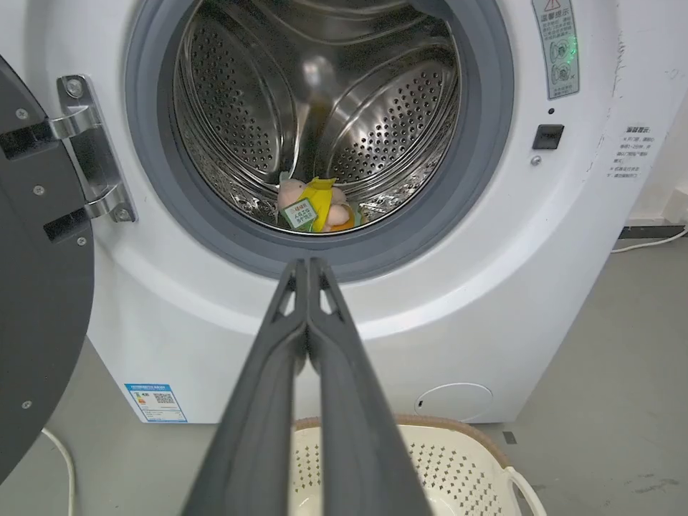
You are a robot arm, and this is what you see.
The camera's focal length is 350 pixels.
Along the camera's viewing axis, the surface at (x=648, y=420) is 24.2 in out.
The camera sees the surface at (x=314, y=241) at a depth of 18.1 in.
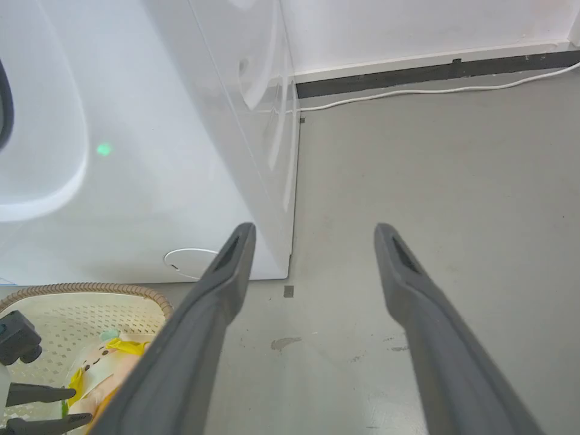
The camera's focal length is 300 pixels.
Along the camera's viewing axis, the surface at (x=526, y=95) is 24.6 in out.
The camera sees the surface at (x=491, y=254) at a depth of 18.0 in.
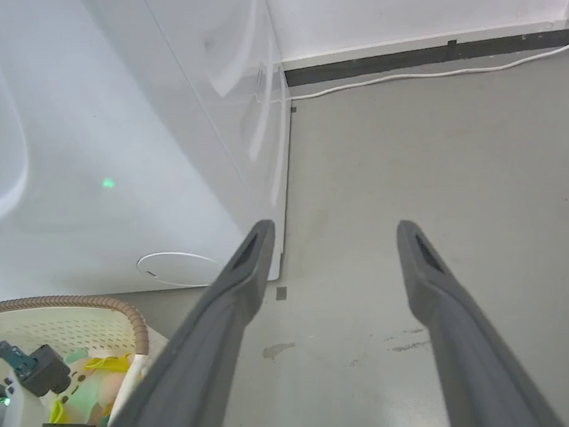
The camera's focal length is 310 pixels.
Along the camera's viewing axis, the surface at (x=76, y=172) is 10.8 in out.
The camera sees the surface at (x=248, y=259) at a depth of 3.6 in.
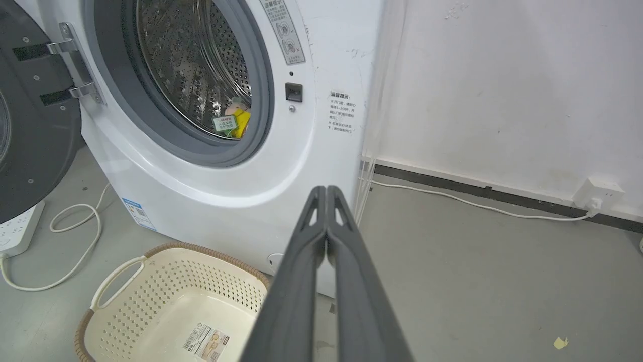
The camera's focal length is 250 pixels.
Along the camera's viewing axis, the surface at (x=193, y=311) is 21.8 in out.
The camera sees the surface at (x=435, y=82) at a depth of 27.7 in.
